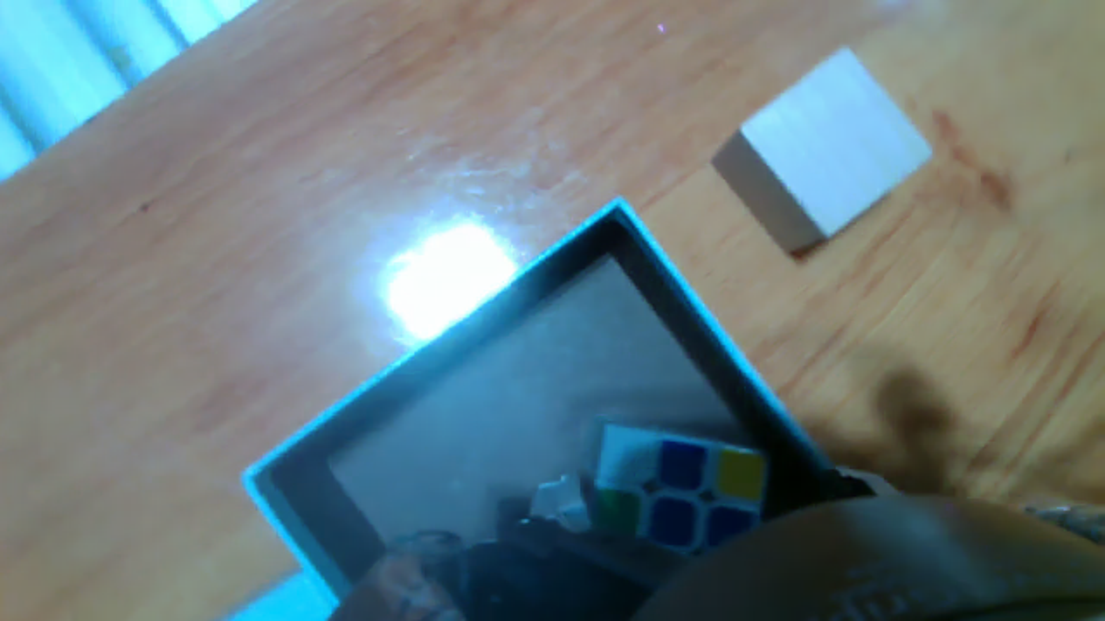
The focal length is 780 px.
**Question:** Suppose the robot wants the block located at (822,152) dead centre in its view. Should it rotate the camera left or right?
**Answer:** right

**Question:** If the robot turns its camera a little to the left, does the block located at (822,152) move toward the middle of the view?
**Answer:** no

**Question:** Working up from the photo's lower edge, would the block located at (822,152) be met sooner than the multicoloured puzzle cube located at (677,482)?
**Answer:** no

